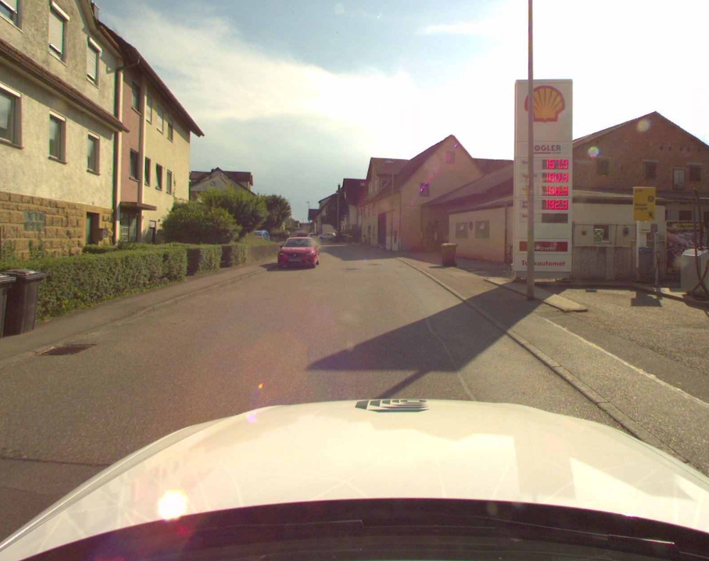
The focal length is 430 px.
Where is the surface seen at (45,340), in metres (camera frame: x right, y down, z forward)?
(-4.53, 0.84, 6.90)

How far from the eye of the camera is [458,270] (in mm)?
18514

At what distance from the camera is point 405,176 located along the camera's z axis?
141ft

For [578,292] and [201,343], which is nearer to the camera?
[201,343]

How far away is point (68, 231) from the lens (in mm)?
12583

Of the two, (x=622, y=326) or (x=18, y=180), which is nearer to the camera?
(x=622, y=326)

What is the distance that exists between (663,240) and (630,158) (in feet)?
65.1

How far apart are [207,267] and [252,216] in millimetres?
6263

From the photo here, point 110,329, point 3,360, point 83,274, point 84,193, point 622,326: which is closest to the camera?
point 3,360

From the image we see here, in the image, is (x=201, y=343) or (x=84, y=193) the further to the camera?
(x=84, y=193)

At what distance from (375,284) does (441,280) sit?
7.46ft

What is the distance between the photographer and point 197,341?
260 inches

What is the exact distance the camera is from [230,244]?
20335 mm

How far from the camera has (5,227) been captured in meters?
9.88

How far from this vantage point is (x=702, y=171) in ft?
97.0

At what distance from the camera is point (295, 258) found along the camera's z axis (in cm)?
1995

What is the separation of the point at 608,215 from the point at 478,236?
26.2 ft

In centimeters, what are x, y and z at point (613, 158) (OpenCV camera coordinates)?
(1813, -840, 2840)

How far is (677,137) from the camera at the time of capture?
29.0 m

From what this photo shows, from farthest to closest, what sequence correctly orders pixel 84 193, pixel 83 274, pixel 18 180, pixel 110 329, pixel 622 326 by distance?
1. pixel 84 193
2. pixel 18 180
3. pixel 83 274
4. pixel 110 329
5. pixel 622 326

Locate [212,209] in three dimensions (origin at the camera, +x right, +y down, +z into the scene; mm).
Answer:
(-6162, -3138, 19380)

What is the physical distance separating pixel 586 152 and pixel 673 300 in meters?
22.4

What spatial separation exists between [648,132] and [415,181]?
18.8 metres
